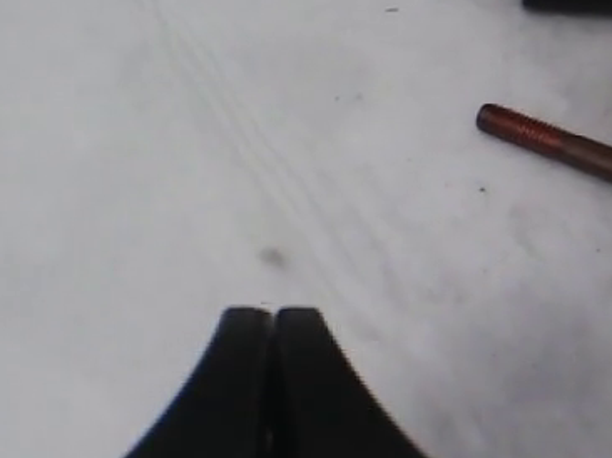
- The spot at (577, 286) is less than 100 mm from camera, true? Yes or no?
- no
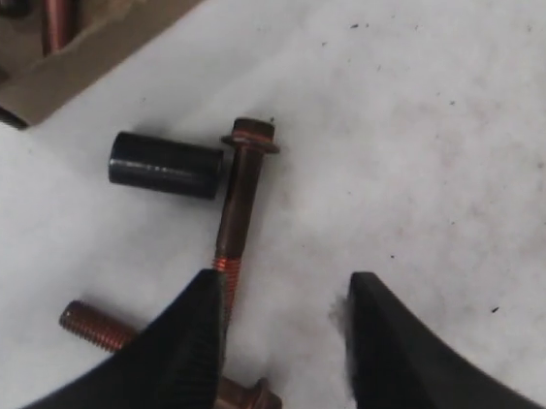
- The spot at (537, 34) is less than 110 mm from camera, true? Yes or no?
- no
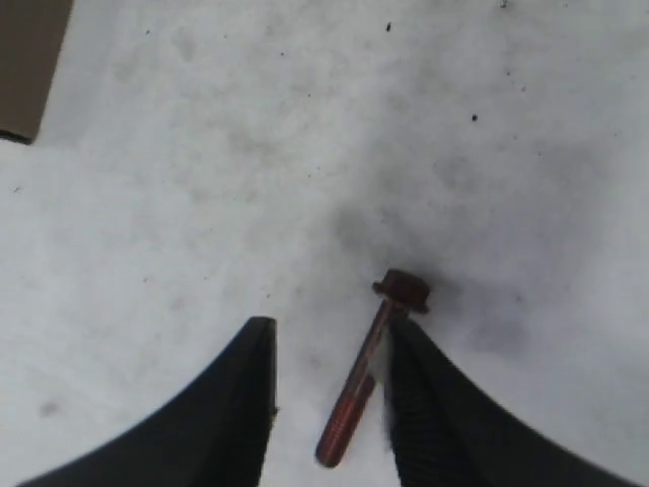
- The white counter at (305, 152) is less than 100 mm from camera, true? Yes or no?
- no
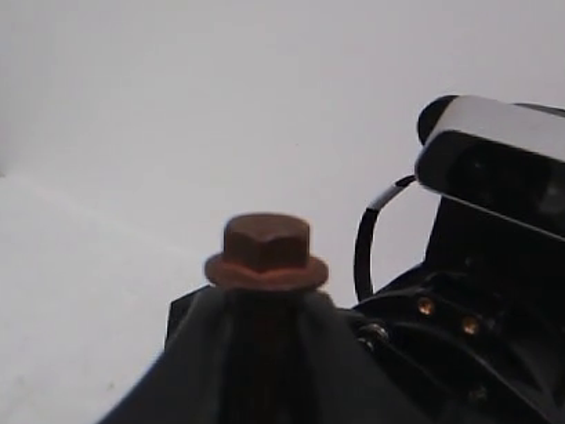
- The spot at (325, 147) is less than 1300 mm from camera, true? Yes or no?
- yes
